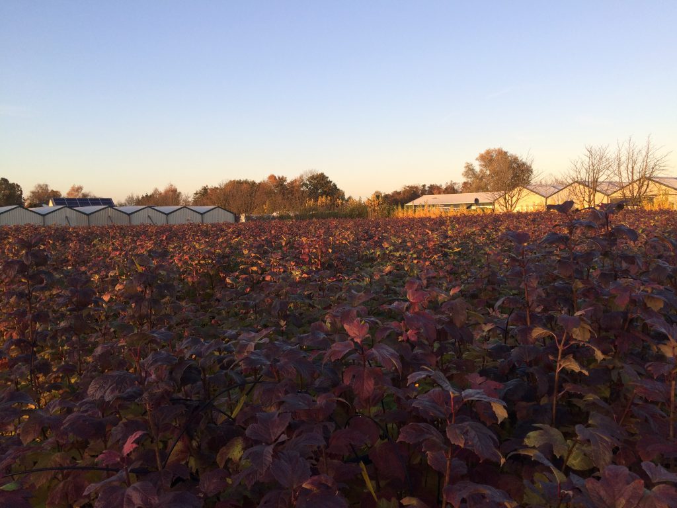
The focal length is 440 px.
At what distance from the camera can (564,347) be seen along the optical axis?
2047 mm

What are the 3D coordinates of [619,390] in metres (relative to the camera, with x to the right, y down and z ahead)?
(1.51, 0.73, 2.36)

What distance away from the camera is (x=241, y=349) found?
182 centimetres

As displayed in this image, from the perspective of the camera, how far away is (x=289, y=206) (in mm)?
49531

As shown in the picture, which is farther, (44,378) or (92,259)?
(92,259)

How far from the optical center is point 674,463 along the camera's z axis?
6.00 ft

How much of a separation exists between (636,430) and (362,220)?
23.7m

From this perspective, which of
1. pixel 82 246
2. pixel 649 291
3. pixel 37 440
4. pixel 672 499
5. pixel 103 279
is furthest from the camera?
pixel 82 246

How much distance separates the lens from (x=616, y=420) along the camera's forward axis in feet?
6.63

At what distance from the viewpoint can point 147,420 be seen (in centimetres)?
183

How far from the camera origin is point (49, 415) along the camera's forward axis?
6.50 feet

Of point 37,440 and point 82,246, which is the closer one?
point 37,440

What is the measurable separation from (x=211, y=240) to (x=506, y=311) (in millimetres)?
8609

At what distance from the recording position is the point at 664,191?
34656 millimetres

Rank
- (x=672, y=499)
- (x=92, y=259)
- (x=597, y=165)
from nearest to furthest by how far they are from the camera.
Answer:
(x=672, y=499) < (x=92, y=259) < (x=597, y=165)

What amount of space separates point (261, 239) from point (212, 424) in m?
9.11

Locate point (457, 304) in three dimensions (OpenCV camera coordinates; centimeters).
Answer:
(56, 24, 208)

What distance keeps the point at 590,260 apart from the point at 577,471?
1146mm

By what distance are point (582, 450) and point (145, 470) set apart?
171cm

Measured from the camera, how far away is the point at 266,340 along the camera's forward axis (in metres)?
2.41

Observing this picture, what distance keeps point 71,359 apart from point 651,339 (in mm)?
4095

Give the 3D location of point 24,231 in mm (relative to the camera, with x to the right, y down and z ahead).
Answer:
(-11170, -789, 15672)

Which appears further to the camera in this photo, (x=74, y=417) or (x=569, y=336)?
(x=569, y=336)
